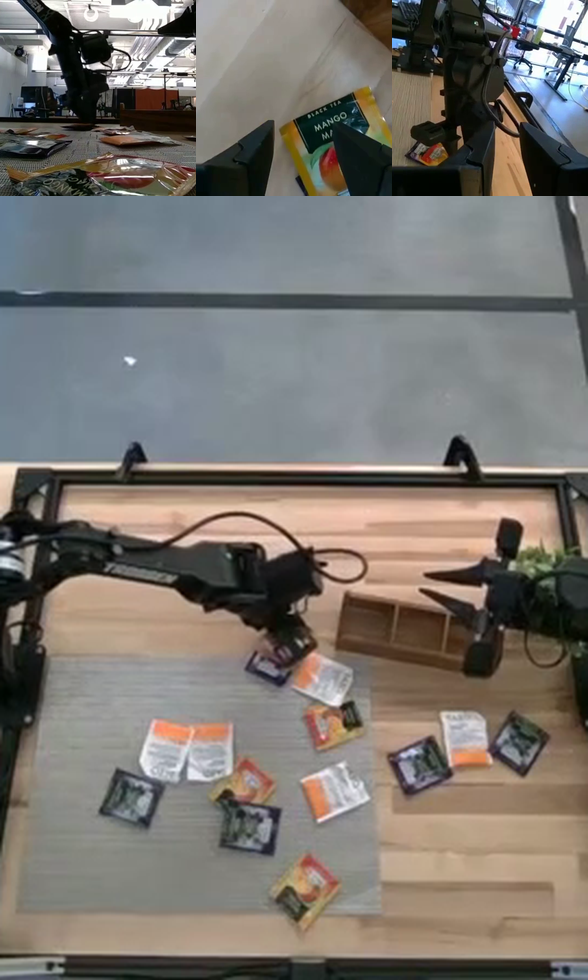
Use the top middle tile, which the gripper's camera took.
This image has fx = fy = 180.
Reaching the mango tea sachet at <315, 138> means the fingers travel 0.5cm right, 0.6cm down and 0.0cm back.
